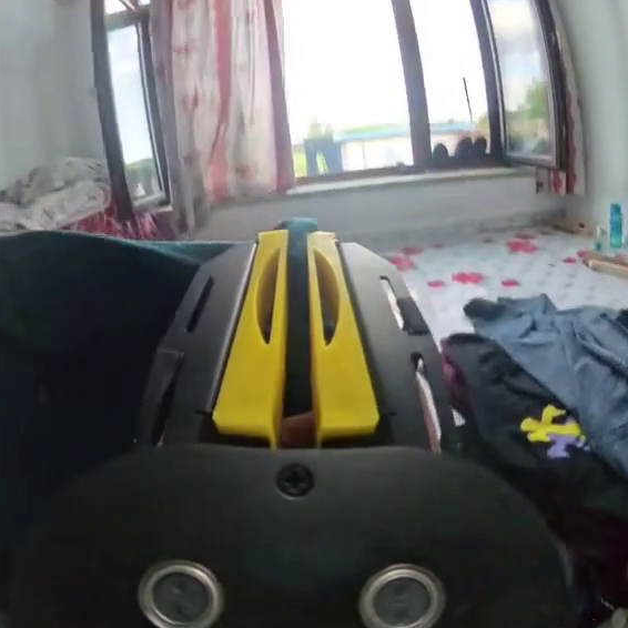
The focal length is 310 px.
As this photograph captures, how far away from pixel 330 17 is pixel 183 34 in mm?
1085

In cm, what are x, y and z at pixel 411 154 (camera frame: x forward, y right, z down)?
(206.9, 75.7, -114.0)

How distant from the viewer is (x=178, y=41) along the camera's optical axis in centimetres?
142.0

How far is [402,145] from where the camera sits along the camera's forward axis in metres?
2.04

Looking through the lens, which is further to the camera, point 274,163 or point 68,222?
point 274,163

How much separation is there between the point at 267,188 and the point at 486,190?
1.52 metres

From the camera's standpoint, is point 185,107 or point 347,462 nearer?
point 347,462

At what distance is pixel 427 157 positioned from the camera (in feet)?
6.80

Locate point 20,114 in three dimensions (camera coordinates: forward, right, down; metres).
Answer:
(1.139, -1.904, -1.169)

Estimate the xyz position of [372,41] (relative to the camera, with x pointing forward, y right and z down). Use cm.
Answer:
(167.4, 49.6, -191.6)

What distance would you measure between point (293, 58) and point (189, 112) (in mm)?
859

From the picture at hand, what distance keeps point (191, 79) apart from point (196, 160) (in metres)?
0.58

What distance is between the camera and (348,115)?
6.291 ft

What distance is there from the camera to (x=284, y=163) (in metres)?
1.94

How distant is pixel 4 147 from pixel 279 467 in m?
2.37

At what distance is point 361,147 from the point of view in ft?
6.65

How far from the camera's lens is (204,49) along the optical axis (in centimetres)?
147.8

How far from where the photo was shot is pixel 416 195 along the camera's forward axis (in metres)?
1.87

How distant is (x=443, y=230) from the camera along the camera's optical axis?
1976 mm

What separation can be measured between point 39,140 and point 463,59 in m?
3.26

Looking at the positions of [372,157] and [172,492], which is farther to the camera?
[372,157]
